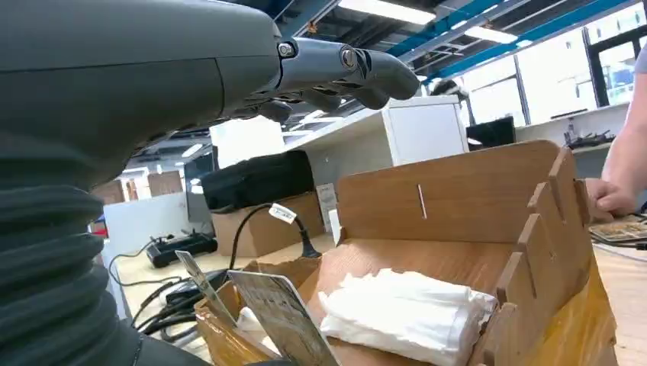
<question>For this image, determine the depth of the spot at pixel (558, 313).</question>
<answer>around 5.6 inches</answer>
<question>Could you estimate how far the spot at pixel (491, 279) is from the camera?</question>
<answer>around 7.6 inches</answer>
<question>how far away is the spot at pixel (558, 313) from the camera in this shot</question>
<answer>around 5.6 inches</answer>
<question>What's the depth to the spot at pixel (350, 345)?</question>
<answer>around 7.9 inches</answer>
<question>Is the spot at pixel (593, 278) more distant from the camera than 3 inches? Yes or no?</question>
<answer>yes</answer>
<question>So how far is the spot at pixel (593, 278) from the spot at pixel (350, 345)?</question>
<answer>around 5.3 inches</answer>
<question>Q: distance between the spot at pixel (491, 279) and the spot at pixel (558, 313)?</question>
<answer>around 2.0 inches</answer>
